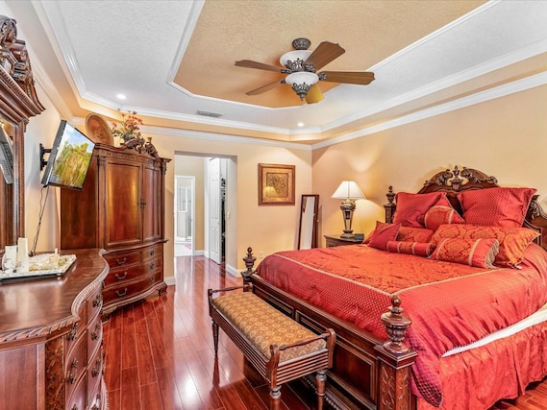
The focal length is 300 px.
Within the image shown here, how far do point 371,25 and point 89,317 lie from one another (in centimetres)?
270

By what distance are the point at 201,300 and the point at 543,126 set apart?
431cm

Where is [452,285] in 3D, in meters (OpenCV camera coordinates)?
(1.12, 0.51, 1.87)

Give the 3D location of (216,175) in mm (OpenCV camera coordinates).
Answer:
(-1249, -663, 6797)

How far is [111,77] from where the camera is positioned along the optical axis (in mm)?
3304

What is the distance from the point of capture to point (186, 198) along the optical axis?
980 cm

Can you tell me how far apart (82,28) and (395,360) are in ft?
10.1

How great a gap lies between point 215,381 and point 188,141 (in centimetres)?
371

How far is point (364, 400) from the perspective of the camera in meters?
1.65

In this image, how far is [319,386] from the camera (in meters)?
1.82

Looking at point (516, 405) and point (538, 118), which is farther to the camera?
point (538, 118)

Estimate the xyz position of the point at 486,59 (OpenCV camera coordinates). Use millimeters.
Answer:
(1984, -1359, 2756)

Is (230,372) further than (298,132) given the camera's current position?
No

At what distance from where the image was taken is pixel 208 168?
24.6 feet

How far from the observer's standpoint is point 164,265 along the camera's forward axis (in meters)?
4.96

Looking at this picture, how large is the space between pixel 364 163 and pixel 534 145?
227 cm

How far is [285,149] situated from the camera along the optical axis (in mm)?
5866

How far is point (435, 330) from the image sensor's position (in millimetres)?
1580

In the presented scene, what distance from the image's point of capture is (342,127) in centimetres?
486

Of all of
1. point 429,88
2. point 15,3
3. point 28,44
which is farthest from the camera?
point 429,88

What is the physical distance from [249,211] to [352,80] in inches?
130

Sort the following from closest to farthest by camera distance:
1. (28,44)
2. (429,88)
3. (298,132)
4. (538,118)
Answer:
1. (28,44)
2. (538,118)
3. (429,88)
4. (298,132)
